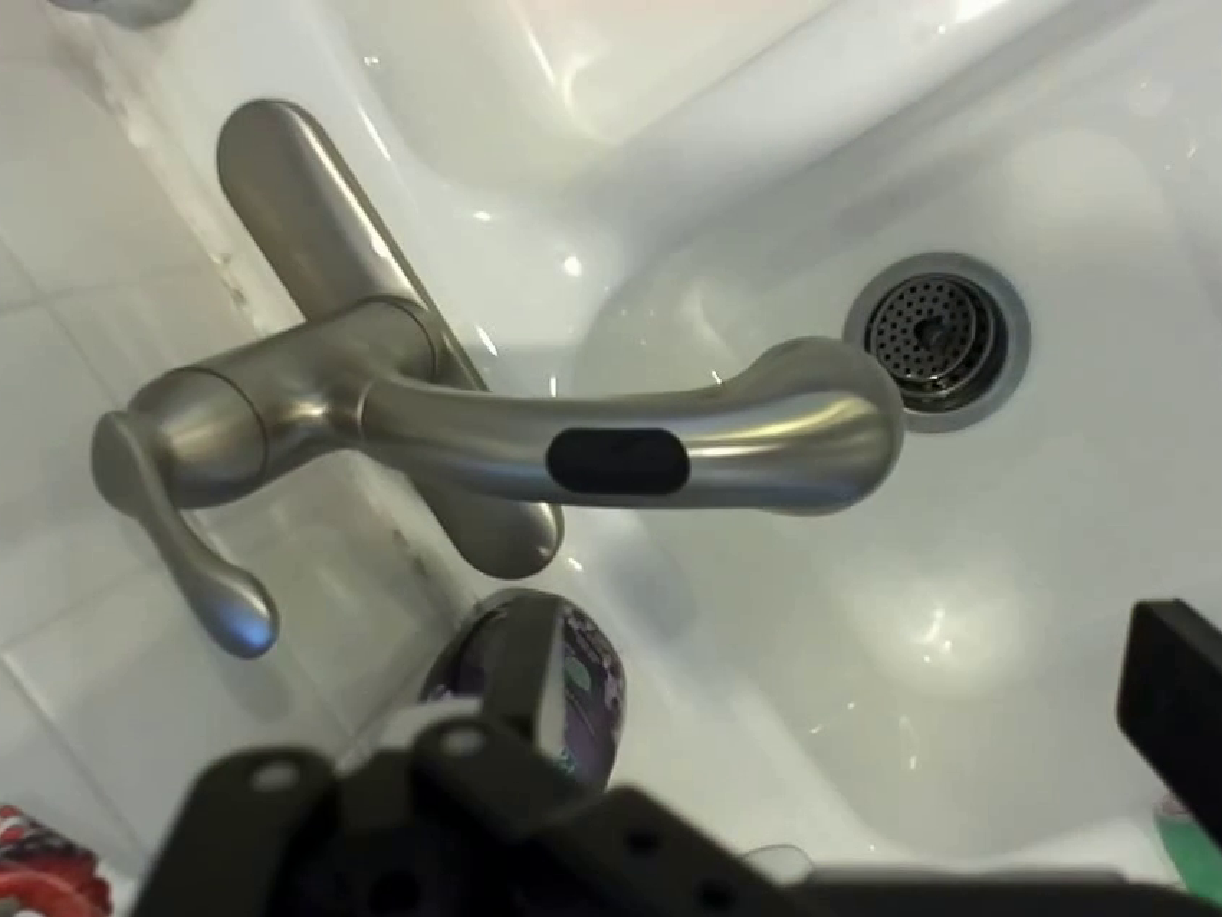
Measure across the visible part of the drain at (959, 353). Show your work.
Actual size ≈ 10.9 cm
Edges: (895, 266), (997, 405)
Size in the image = √((997 - 895)² + (405 - 266)²) = 172 px
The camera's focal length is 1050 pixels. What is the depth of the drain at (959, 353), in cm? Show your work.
Distance = focal length · actual size / size in the image = 1050 · 10.9 / 172 = 66.5 cm
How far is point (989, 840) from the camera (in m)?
0.594
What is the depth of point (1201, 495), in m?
0.648
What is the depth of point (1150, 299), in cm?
62.1
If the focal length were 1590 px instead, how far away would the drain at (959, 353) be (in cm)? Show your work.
Distance = focal length · actual size / size in the image = 1590 · 10.9 / 172 = 100.8 cm
